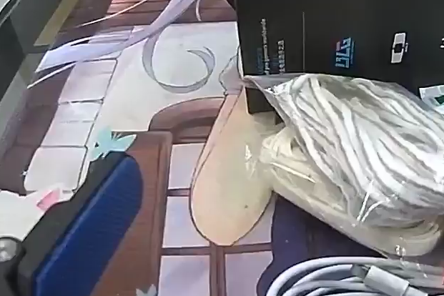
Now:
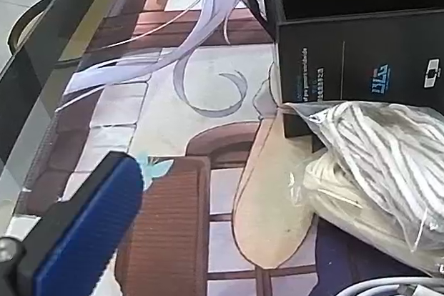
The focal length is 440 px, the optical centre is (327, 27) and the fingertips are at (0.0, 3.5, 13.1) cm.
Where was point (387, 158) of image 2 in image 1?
[340, 130]
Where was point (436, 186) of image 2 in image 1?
[387, 159]
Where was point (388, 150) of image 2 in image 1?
[341, 121]
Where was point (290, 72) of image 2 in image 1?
[250, 44]
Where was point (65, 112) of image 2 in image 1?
[36, 88]
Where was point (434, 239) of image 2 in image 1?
[382, 214]
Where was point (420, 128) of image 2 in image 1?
[381, 102]
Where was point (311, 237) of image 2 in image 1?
[268, 214]
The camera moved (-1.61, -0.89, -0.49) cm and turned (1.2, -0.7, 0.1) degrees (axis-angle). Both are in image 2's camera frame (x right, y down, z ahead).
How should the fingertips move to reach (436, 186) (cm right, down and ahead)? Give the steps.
Match in image 1: (387, 159)
Lens distortion: too large to triangulate
Estimated depth ≈ 13.8 cm
Right of the camera ≈ 3.7 cm
Down from the camera ≈ 5.4 cm
Offset = (right, down, depth) - fingertips = (3.7, 5.4, 13.8) - (0.0, 3.5, 13.1) = (3.7, 1.9, 0.7) cm
Between the fingers? no
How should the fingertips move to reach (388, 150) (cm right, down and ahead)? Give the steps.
Match in image 1: (341, 121)
Lens distortion: small
Corrected for the turn = (341, 121) rotated by (-1.2, 0.7, -0.1) degrees = (347, 131)
Parallax in x = 347 - 388 = -41 px
Pixels from centre = 347 - 327 = 20 px
Depth = (focal length * move right - pixels from centre * move ahead) / parallax = (440 * (-1.61) - 20 * (-0.49)) / (-41) = (-708.4 - (-9.8)) / (-41) = -698.6 / (-41) = 17.0 cm
Right of the camera ≈ 2.4 cm
Down from the camera ≈ 4.9 cm
Offset = (right, down, depth) - fingertips = (2.4, 4.9, 17.0) - (0.0, 3.5, 13.1) = (2.4, 1.4, 3.9) cm
Between the fingers? no
